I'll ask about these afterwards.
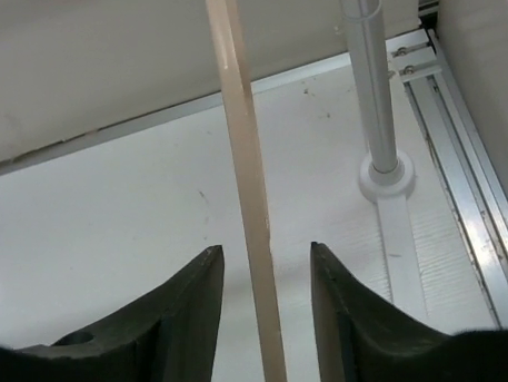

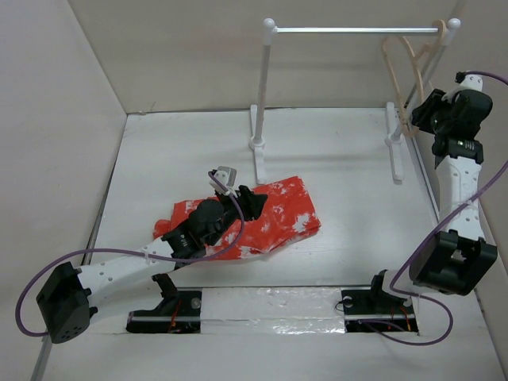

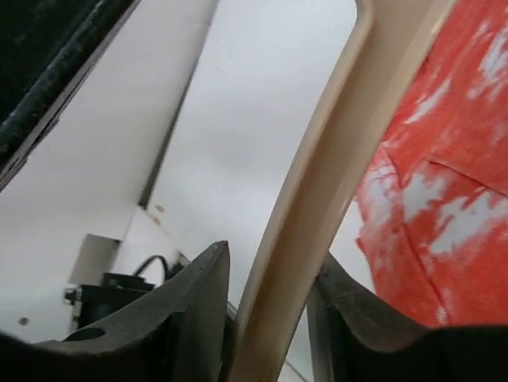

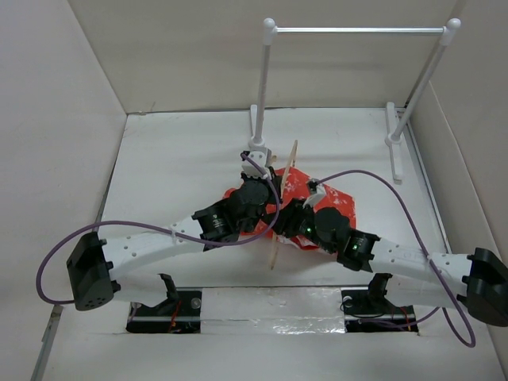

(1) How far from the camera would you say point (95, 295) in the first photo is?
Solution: 51.7 cm
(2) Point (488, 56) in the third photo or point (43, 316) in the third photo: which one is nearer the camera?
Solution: point (488, 56) in the third photo
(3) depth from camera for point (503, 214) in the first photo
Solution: 43.4 cm
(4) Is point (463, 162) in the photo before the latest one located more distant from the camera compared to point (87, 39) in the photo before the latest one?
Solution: yes
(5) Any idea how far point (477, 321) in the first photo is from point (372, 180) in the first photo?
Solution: 16.4 cm
